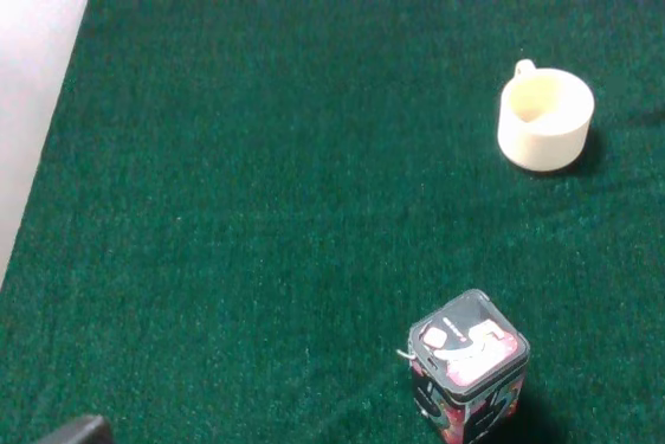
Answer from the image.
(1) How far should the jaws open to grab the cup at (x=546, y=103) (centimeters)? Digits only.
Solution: 5.4
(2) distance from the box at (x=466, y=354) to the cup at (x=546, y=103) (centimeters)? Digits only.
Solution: 23.1
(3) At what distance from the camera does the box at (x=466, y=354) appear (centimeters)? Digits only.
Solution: 31.2
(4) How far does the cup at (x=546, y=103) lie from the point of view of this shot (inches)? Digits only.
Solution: 18.7
